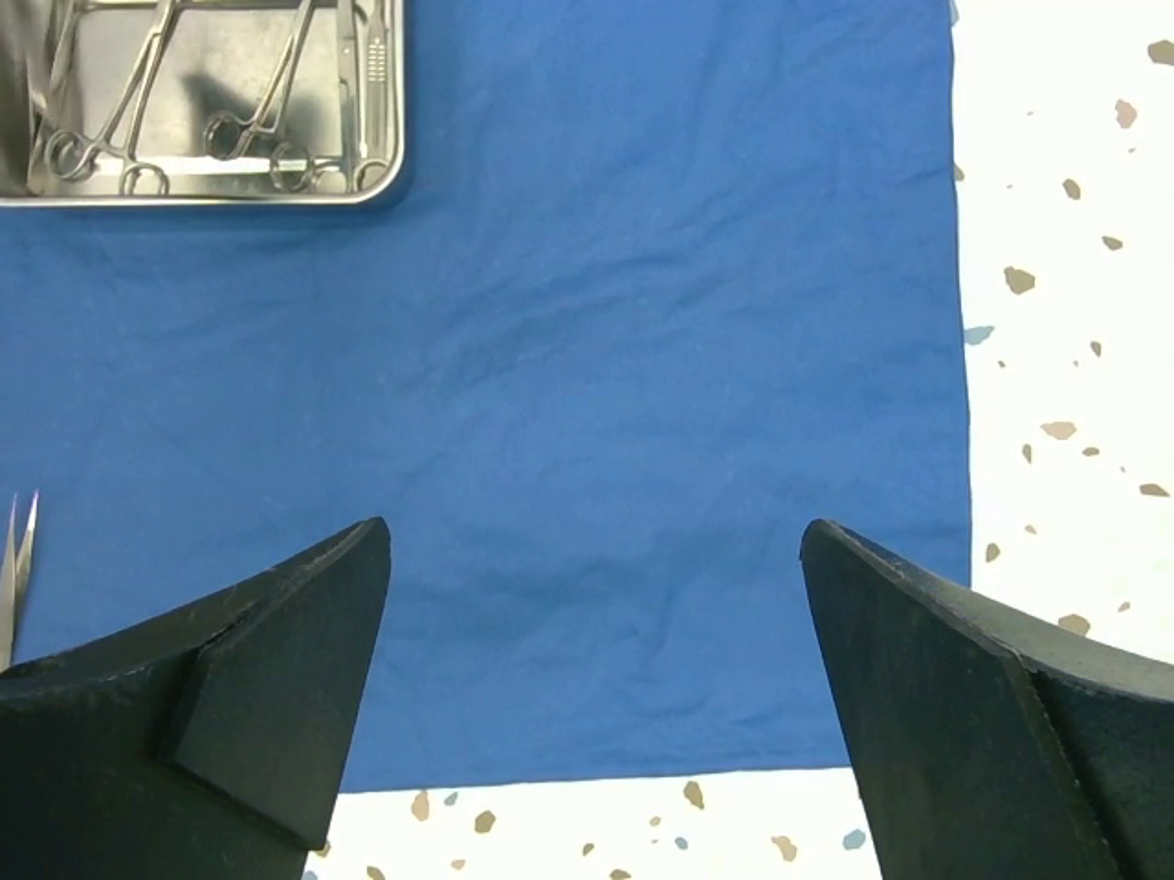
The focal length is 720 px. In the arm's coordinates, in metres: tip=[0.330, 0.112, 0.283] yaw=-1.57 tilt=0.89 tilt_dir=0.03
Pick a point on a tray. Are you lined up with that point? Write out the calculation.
Tray: pixel (193, 68)
Spot straight below the gripper: (617, 488)
Error right in the image ≈ -0.244 m
Error up in the image ≈ 0.241 m
Image right, in the arm's axes = (cos(yaw), sin(yaw)) = (cos(-1.57), sin(-1.57)) = (0.001, -1.000)
Image up, in the arm's axes = (-sin(yaw), cos(yaw)) = (1.000, 0.001)
Move = error right × image right + error up × image up = -0.244 × (0.001, -1.000) + 0.241 × (1.000, 0.001) = (0.241, 0.244) m
Target = tip + move = (0.330, 0.112) + (0.241, 0.244) = (0.571, 0.356) m
Length of the move = √(0.241² + 0.244²) = 0.343 m
Lined up (within 0.02 m)? 0.343 ≥ 0.02, so no
